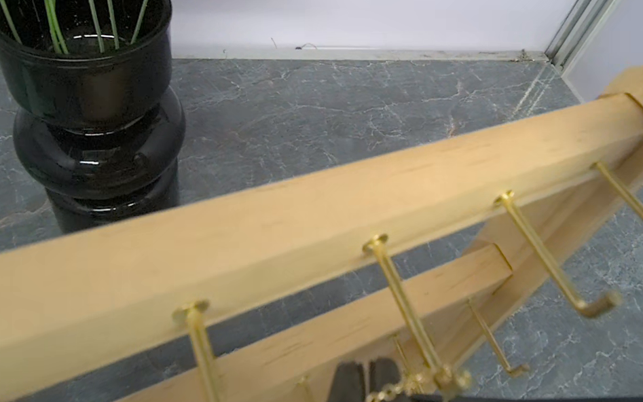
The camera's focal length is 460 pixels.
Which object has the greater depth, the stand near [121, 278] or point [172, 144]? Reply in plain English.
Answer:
I'd go with point [172, 144].
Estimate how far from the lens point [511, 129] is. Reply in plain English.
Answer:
The depth is 121 millimeters.
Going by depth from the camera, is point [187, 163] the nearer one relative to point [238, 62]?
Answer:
Yes.
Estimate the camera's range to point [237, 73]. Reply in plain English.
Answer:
Roughly 507 millimeters.
